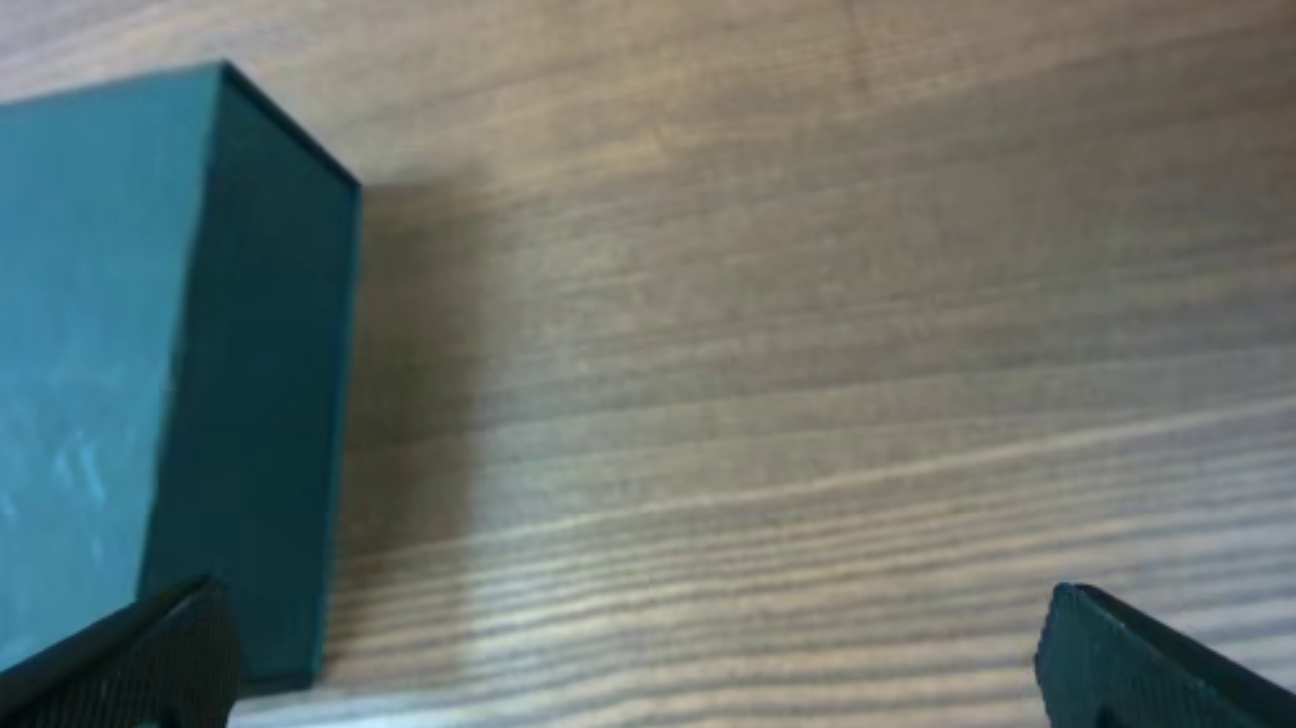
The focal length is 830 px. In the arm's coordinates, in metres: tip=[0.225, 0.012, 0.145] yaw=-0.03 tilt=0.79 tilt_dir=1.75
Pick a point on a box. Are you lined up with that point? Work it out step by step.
Box: pixel (95, 238)
Where the gripper would land if lowered vertically: (756, 614)
Error right in the picture ≈ -0.178 m
Error up in the picture ≈ 0.101 m
Picture right, in the arm's axes = (cos(yaw), sin(yaw)) = (cos(-0.03), sin(-0.03)) = (1.000, -0.030)
Picture up, in the arm's axes = (-sin(yaw), cos(yaw)) = (0.030, 1.000)
Move = error right × picture right + error up × picture up = -0.178 × (1.000, -0.030) + 0.101 × (0.030, 1.000) = (-0.175, 0.106) m
New position = tip + move = (0.225, 0.012) + (-0.175, 0.106) = (0.050, 0.118) m
Distance to move = √((-0.175)² + 0.106²) = 0.205 m
Lined up (within 0.02 m)? 0.205 ≥ 0.02, so no
